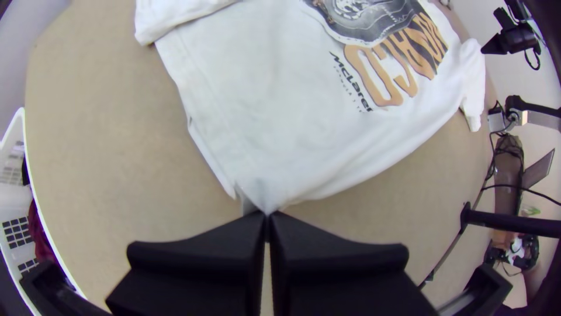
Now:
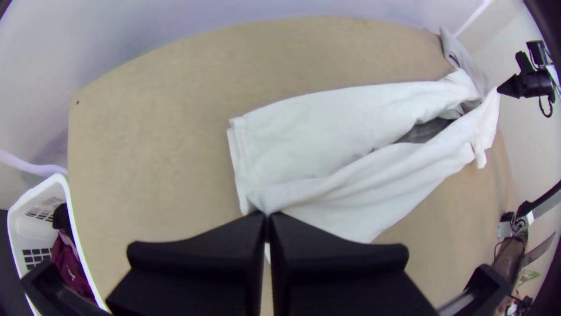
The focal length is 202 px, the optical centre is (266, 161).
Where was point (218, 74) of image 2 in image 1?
out of view
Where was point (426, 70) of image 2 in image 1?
out of view
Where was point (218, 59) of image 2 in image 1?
out of view
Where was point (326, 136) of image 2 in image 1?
out of view
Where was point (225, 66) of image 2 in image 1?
out of view
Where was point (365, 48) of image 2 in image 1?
out of view
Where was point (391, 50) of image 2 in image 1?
out of view
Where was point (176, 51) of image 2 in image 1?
out of view
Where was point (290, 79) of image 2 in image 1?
out of view
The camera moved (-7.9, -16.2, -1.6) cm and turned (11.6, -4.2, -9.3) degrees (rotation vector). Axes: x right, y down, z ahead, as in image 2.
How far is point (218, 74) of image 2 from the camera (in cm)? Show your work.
In image 1: out of view, so can't triangulate
Depth by eye: about 25.4 cm
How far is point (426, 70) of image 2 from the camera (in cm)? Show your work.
In image 1: out of view, so can't triangulate
Depth by eye: about 31.7 cm
